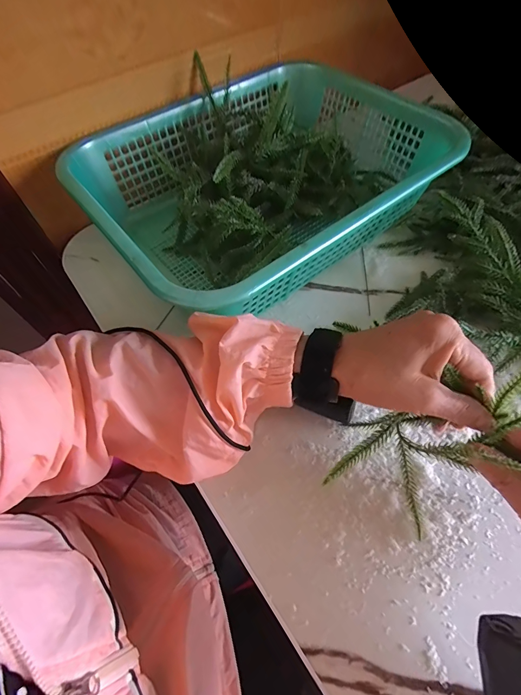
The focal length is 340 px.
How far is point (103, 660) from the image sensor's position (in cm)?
21.4

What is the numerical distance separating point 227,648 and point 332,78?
2.323ft

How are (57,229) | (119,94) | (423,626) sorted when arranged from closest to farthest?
(423,626) → (119,94) → (57,229)

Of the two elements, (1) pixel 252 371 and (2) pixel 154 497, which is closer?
(1) pixel 252 371

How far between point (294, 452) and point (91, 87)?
427mm

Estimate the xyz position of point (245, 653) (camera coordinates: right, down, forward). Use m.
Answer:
(-0.017, 0.343, 0.384)

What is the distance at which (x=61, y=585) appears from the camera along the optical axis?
0.219m

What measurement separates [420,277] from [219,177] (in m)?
0.254

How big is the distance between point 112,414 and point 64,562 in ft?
0.334

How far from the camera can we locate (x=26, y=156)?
361 millimetres

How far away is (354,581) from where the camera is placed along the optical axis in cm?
24.9

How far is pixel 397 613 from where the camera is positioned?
23.9 cm

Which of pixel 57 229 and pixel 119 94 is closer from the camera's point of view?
pixel 119 94

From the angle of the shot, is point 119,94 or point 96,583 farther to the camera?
point 119,94

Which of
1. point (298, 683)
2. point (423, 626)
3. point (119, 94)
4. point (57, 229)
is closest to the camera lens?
point (423, 626)

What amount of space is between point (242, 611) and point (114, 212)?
1.710ft

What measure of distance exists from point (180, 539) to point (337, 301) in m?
0.354

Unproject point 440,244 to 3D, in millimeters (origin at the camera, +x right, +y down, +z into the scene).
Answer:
(219, -125, 417)

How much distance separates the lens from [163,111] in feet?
1.379

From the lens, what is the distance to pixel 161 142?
1.416ft

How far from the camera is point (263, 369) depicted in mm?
248

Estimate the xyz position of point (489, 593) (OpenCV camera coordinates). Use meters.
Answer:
(0.162, 0.174, 0.243)

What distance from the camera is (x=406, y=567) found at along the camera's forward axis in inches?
9.94
